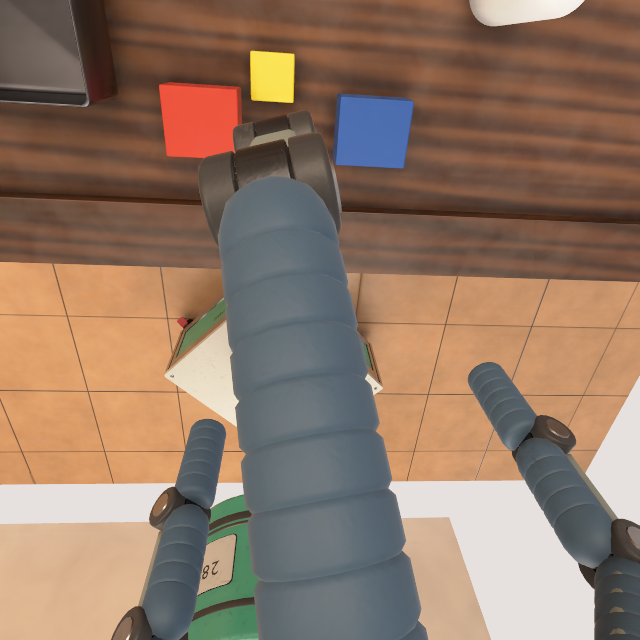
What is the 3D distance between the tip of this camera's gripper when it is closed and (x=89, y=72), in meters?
0.433

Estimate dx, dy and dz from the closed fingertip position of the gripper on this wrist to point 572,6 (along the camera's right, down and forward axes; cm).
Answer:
(21.4, -27.7, 20.1)

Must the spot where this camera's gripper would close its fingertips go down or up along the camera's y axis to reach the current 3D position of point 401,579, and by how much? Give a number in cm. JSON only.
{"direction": "down", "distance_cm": 1.7}

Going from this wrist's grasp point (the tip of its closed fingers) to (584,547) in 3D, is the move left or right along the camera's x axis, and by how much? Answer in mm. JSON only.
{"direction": "right", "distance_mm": 70}

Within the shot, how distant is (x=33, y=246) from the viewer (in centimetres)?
58.1

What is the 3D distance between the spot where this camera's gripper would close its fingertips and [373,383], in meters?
1.312

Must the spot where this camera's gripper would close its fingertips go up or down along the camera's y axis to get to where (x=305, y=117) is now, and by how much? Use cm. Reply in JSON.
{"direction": "up", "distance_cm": 5.0}

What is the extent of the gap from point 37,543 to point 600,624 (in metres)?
2.700

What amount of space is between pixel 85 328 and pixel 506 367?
1.709m

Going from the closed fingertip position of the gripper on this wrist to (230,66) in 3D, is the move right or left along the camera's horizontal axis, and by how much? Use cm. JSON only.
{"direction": "left", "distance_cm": 10.8}

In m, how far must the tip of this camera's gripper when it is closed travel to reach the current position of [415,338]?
1.637

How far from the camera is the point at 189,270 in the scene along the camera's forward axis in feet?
5.100

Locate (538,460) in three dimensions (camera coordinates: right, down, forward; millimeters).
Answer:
(72, 46, 143)

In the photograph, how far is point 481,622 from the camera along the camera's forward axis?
1.959 meters

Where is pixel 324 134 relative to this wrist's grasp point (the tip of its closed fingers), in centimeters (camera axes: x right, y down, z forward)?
(0.2, -24.1, 37.7)

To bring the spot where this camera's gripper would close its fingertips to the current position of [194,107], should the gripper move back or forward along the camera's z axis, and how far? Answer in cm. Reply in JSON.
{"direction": "forward", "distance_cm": 31.3}

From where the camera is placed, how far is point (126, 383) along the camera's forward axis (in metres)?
1.799

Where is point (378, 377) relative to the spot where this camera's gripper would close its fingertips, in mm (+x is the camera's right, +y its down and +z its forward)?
(198, 192, 1331)

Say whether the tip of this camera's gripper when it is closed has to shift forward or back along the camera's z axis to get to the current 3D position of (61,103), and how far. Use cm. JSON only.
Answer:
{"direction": "forward", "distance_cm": 26.4}

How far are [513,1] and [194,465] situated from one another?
47.8cm
